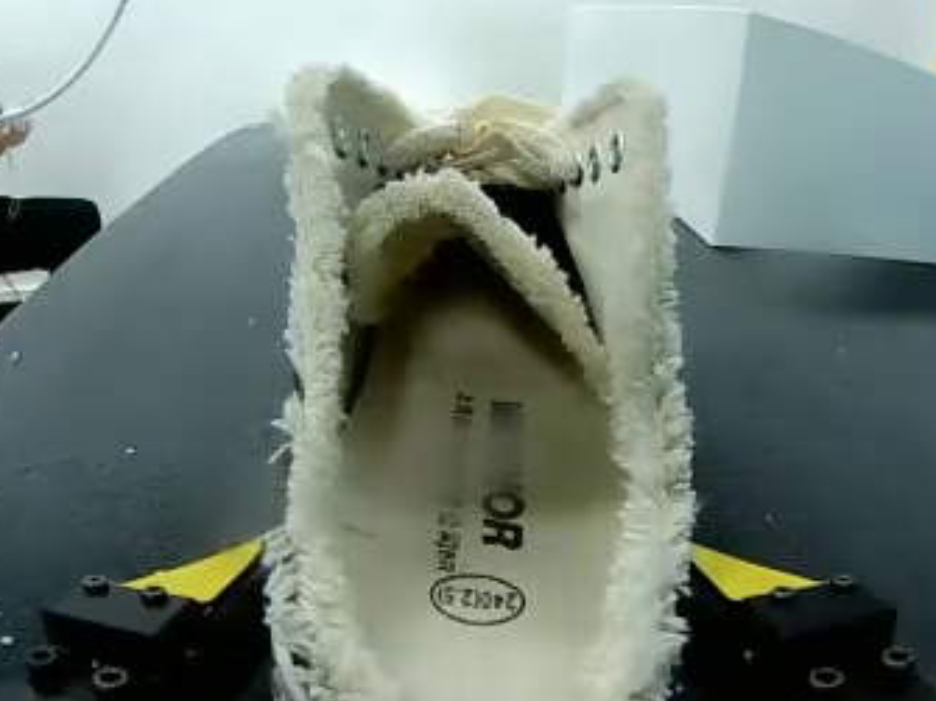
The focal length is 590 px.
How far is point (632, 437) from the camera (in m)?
0.095
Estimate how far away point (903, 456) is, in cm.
16.9
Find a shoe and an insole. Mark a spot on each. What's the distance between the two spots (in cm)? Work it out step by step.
Shoe: at (481, 548), depth ≈ 11.1 cm
Insole: at (481, 484), depth ≈ 12.6 cm
Gap in the image plane ≈ 1.0 cm
Depth gap = 12.6 − 11.1 = 1.5 cm
Total distance = √(gap in the image plane² + depth gap²) = √(1.0² + 1.5²) = 1.8 cm
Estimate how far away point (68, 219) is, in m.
1.107
